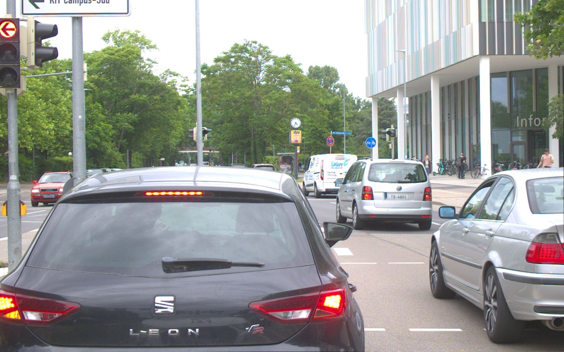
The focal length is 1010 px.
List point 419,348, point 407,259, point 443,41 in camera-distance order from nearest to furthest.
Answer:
point 419,348 < point 407,259 < point 443,41

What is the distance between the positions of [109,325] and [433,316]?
19.8 ft

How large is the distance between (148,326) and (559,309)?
3570 mm

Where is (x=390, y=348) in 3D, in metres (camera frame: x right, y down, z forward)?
(0.88, 1.40, 8.06)

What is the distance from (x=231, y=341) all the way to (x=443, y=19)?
75250mm

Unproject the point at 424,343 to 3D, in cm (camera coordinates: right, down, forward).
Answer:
(120, 141, 836)

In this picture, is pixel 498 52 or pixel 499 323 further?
pixel 498 52

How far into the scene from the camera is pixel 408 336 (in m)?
8.67

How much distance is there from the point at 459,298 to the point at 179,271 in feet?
20.2

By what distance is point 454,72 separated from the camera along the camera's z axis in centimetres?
7996

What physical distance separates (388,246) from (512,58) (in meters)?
53.7

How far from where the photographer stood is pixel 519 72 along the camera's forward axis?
78979mm

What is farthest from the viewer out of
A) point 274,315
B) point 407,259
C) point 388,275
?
point 407,259

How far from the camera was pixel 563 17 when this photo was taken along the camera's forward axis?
24788 mm

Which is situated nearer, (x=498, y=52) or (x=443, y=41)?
(x=498, y=52)

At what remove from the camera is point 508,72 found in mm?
79735

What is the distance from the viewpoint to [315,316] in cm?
423

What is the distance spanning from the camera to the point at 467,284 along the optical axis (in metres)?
9.67

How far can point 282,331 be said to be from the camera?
161 inches

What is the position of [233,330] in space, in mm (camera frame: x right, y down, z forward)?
(-190, 640, 4100)

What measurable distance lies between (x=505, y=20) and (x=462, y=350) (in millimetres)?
60349

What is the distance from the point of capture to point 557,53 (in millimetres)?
22627

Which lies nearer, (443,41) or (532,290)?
(532,290)
